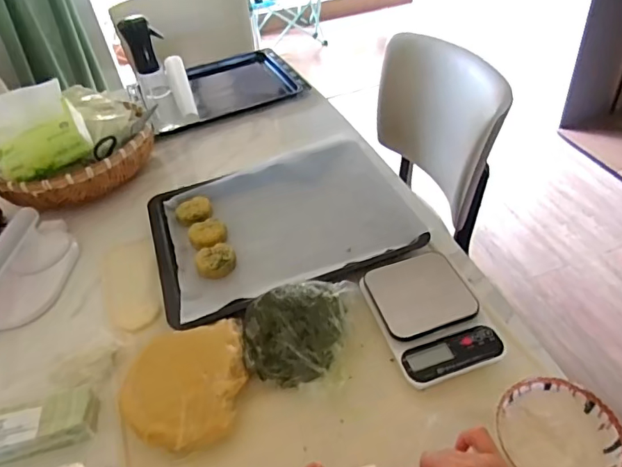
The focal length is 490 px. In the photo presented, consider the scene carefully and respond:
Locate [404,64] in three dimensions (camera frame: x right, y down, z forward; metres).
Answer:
(0.221, -0.402, 1.136)

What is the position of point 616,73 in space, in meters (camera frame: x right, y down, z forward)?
(1.345, -0.705, 2.082)

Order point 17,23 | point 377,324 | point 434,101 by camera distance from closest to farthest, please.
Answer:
point 377,324 < point 434,101 < point 17,23

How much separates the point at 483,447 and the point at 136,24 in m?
0.92

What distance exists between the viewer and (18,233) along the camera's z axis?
746mm

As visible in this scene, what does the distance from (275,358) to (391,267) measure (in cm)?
20.3

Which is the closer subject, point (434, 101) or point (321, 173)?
point (321, 173)

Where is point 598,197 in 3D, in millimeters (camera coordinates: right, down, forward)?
(1105, -141, 1841)

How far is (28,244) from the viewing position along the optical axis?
2.548ft

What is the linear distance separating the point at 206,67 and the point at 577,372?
1335 millimetres

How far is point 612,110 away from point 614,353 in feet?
4.35

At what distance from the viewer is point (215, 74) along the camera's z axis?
1274 millimetres

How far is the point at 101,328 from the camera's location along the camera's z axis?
691mm

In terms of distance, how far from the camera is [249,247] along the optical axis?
2.638ft

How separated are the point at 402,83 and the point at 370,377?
2.593 feet

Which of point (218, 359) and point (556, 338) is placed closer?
point (218, 359)

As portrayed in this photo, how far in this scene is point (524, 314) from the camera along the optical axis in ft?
4.97

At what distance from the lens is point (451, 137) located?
1082 millimetres

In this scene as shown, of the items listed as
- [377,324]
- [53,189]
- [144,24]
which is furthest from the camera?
[144,24]

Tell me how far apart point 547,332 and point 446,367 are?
1.06m

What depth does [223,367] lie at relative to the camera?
586 millimetres

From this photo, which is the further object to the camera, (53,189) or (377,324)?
(53,189)

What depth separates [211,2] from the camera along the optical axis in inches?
66.49
